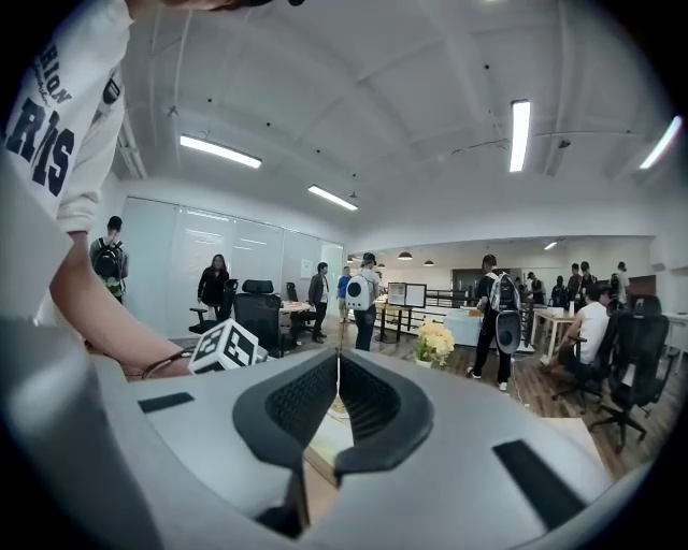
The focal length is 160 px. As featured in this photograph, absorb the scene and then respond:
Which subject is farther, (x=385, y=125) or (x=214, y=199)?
(x=214, y=199)

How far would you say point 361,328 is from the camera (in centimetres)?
224.4

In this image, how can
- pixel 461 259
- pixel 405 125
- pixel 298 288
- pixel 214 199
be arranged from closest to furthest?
pixel 405 125 → pixel 214 199 → pixel 298 288 → pixel 461 259

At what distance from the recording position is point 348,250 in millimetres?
4993

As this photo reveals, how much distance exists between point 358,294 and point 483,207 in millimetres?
3106

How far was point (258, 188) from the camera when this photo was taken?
312.7cm

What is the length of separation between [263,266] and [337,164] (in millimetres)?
2705

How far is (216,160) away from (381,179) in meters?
3.62

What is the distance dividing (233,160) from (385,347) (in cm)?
485.8

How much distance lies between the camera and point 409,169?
300.2cm

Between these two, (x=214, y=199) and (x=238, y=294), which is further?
(x=214, y=199)

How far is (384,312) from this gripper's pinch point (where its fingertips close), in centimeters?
330.7

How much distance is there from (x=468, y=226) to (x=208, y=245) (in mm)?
5141

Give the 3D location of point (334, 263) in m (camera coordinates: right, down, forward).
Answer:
(-0.235, -0.229, 4.710)

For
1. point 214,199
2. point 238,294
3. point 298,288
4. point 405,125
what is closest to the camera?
point 238,294

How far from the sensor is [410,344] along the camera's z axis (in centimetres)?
298.7

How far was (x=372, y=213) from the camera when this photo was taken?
4415mm

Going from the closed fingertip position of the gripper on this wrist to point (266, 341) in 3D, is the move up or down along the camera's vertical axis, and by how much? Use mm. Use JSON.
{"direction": "down", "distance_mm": 699}

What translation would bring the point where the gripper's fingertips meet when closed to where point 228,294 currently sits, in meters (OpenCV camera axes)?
(-1.594, 0.274, 1.885)

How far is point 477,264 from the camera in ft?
16.69

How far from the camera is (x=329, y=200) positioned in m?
4.42

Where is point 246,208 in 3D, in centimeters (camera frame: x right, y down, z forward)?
(-202.2, -131.9, 300.8)

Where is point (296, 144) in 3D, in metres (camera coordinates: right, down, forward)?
(-0.875, -2.385, 2.530)

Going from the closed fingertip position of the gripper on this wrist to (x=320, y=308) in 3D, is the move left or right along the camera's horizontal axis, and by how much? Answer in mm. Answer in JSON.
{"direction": "left", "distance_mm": 428}

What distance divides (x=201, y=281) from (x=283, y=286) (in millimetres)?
1709

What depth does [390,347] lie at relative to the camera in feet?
9.38

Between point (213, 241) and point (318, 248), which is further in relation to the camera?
point (318, 248)
